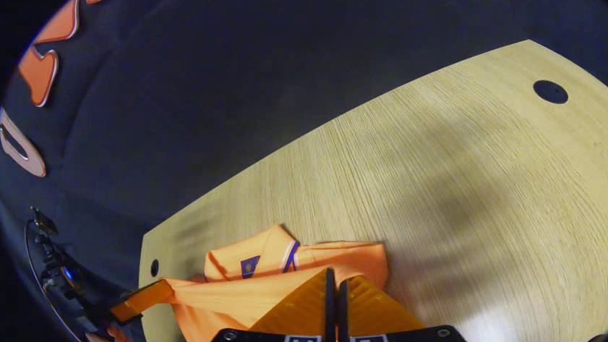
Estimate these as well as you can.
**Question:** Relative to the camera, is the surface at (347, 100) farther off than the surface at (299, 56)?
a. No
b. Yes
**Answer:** b.

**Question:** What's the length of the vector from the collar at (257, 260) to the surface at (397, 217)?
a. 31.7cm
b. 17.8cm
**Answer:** b.

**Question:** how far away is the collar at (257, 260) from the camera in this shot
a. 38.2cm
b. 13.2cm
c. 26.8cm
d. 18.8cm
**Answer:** c.

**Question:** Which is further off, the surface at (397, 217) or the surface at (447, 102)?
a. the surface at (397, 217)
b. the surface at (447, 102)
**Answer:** b.

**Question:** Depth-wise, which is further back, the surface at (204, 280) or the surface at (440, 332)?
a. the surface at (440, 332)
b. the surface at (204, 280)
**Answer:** b.

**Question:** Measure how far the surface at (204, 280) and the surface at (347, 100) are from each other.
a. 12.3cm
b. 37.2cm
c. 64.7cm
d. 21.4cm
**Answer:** b.

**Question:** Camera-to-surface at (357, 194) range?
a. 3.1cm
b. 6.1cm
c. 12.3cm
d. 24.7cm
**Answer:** d.

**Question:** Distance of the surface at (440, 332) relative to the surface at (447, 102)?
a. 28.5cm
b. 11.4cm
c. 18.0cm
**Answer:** a.

